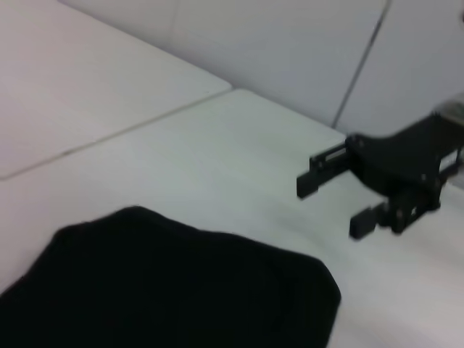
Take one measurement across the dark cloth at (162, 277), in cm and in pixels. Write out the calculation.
Actual size ~ 26.7 cm
Edge pixels: (22, 277), (331, 277)
Apparent size = 331 - 22 = 309 px
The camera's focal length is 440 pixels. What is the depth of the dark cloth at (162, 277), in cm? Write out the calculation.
Depth = focal length * actual size / apparent size = 440 * 26.7 / 309 = 38.0 cm
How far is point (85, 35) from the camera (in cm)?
83.9
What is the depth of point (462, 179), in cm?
79.9
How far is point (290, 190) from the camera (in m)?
0.571
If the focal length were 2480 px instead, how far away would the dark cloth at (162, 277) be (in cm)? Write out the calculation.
Depth = focal length * actual size / apparent size = 2480 * 26.7 / 309 = 214.3 cm
